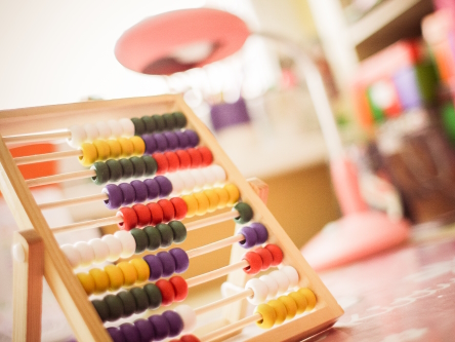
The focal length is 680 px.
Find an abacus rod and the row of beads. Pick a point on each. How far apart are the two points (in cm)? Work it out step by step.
Abacus rod: at (47, 157), depth ~ 85.8 cm
Row of beads: at (134, 271), depth ~ 78.8 cm
Offset across the image ~ 18.0 cm
Depth offset = 85.8 - 78.8 = 7.0 cm
Total distance = sqrt(offset across the image**2 + depth offset**2) = sqrt(18.0**2 + 7.0**2) = 19.3 cm
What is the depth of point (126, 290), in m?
0.783
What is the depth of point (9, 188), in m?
0.771
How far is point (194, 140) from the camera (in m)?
0.958
